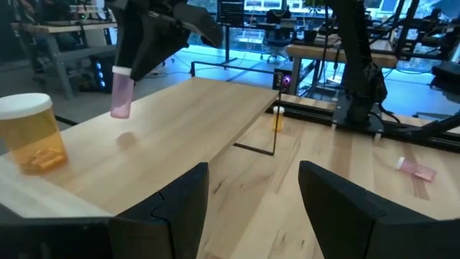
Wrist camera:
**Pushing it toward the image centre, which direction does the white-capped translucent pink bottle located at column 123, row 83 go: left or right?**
Right

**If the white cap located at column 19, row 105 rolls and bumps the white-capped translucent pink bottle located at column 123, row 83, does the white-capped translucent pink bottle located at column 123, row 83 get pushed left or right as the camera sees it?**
Right

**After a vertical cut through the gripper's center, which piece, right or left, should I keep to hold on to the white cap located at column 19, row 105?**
Left

